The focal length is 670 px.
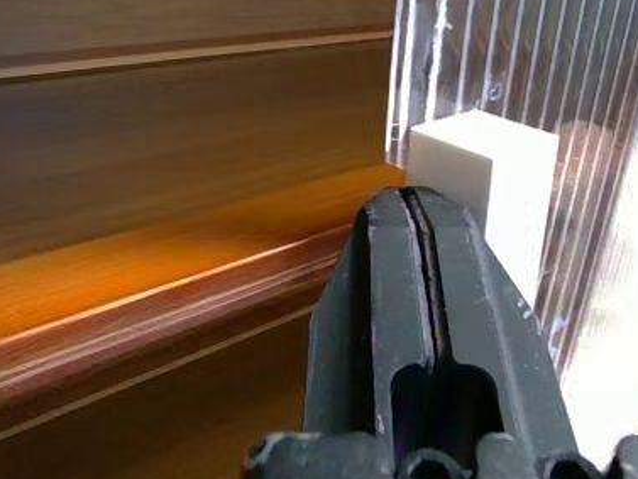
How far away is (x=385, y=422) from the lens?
65 millimetres

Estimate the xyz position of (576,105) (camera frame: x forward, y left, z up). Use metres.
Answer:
(0.140, -0.056, 0.029)

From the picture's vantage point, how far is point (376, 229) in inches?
3.37

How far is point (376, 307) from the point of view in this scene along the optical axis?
0.239 ft

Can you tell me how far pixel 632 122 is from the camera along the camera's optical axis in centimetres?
15.7

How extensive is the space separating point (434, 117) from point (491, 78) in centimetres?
1.5

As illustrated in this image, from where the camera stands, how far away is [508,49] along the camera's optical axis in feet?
0.400

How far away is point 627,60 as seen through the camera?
0.146m

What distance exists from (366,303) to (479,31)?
6.6 centimetres

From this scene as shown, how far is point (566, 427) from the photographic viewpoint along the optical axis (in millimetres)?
69

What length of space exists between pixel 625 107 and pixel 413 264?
0.336ft

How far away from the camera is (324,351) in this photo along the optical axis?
0.073 metres

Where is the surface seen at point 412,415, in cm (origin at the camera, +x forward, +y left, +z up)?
(7.0, -1.0, -1.8)

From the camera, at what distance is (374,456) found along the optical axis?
0.063 m

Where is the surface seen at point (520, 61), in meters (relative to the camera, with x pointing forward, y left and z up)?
(0.125, -0.039, 0.035)
